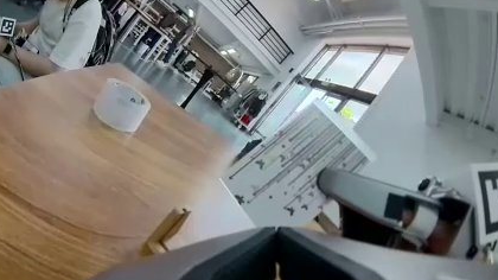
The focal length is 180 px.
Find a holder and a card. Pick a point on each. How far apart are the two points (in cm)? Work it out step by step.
Holder: pixel (163, 230), depth ≈ 16.8 cm
Card: pixel (297, 152), depth ≈ 17.6 cm
Gap across the image ≈ 17.1 cm
Depth gap = 17.6 − 16.8 = 0.8 cm
Distance = √(gap across the image² + depth gap²) = √(17.1² + 0.8²) = 17.1 cm
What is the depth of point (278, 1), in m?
4.850
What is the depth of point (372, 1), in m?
3.467
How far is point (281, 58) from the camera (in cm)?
603.0
